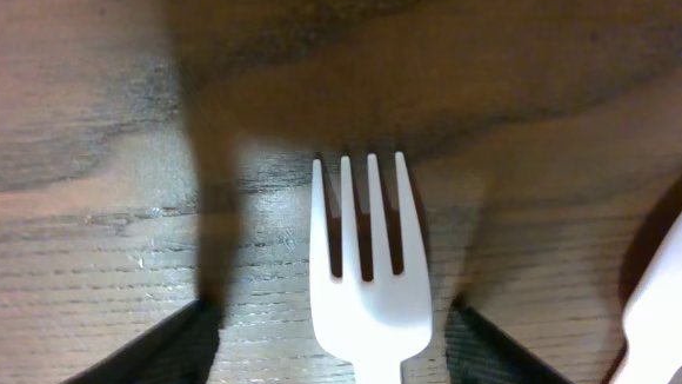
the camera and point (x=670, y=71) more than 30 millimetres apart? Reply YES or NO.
YES
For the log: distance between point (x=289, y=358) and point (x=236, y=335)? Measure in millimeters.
Best guess: 16 millimetres.
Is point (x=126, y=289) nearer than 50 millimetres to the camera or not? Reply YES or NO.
NO
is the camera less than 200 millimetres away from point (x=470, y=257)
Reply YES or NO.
YES
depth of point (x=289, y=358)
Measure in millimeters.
Looks like 103 millimetres.
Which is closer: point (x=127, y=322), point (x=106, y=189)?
That's point (x=106, y=189).
